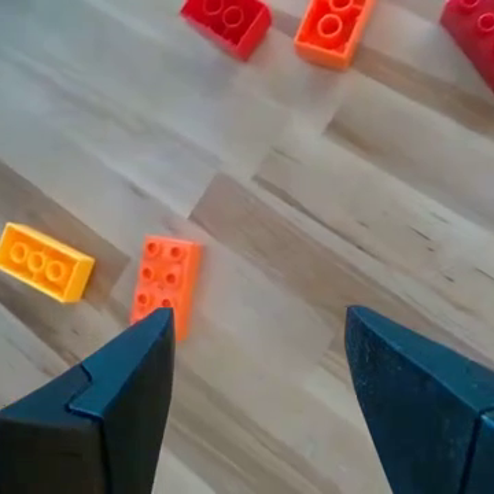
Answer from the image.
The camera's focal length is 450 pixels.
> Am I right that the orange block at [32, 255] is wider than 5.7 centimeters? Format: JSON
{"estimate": false}
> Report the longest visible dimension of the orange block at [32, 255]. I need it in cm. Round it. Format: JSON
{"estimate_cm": 7}
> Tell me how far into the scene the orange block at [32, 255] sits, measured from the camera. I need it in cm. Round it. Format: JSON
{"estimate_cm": 30}
